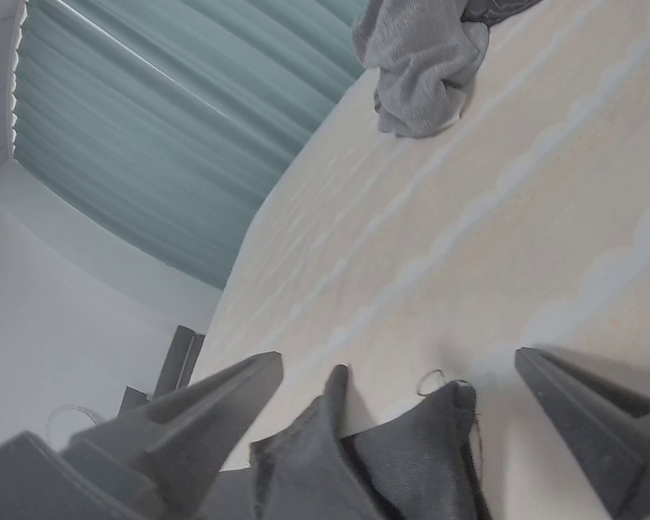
What's the depth of point <381, 49> in this frame (cm)?
Answer:
19.8 centimetres
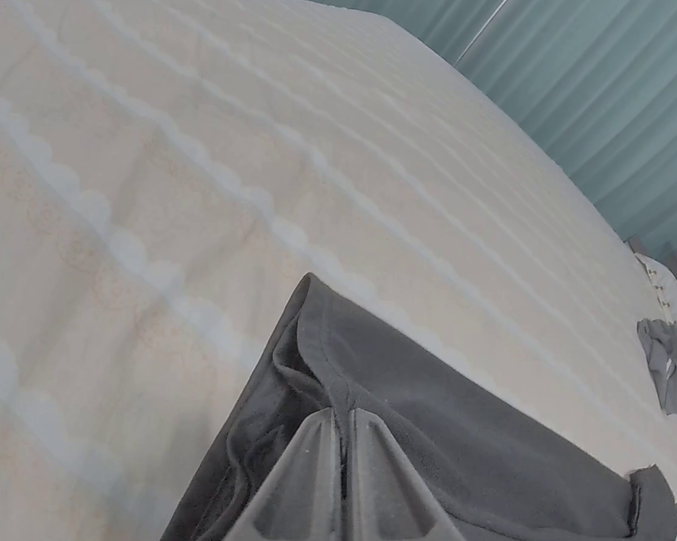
What's the depth of point <231, 220> in this frame (cm)?
Answer:
17.8 centimetres
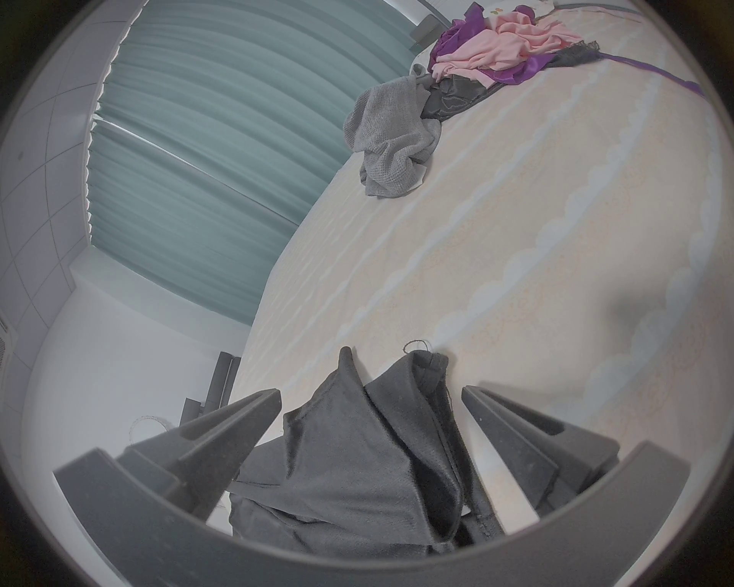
What's the depth of point <354, 239> in this frame (cm)?
Answer:
31.8 centimetres
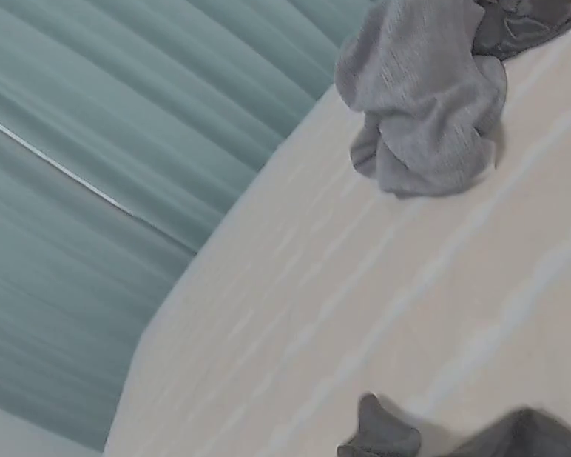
What's the depth of point <61, 51> in this frame (cm)?
Answer:
136.6 centimetres
